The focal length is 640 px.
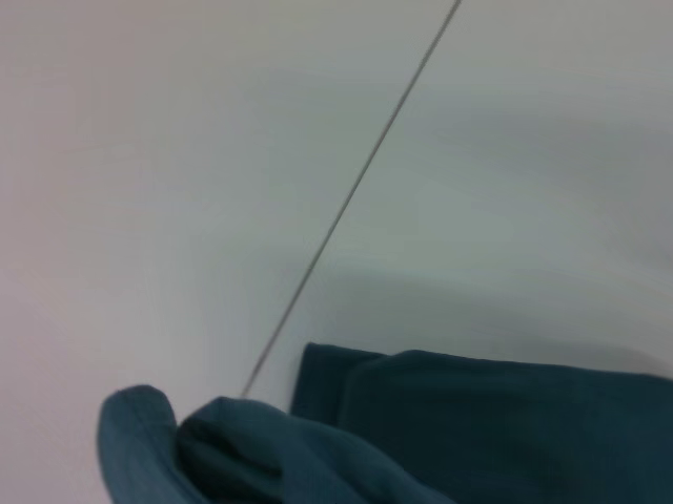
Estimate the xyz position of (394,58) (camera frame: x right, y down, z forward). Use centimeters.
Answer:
(5.6, -17.0, 55.1)

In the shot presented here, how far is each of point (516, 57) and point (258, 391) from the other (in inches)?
12.85

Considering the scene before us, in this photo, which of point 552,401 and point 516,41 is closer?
point 552,401

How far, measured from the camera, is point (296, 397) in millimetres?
423

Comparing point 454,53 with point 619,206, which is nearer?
point 619,206

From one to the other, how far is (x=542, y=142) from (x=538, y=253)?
92 mm

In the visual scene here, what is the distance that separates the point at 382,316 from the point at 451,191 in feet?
0.354

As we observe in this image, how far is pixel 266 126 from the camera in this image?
1.829ft

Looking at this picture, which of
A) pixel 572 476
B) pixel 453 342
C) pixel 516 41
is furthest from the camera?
pixel 516 41

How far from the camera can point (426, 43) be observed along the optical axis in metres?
0.548

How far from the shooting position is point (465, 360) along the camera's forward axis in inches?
15.73

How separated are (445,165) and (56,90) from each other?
0.430m

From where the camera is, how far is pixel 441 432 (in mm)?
382

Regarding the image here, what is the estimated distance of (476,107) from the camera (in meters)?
0.498

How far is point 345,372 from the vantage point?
1.380ft

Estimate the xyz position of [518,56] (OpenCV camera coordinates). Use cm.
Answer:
(14.9, -15.9, 51.1)

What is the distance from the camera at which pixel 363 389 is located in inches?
16.17

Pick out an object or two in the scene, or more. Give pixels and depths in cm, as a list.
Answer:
- shirt [495,420]: 37.6 cm
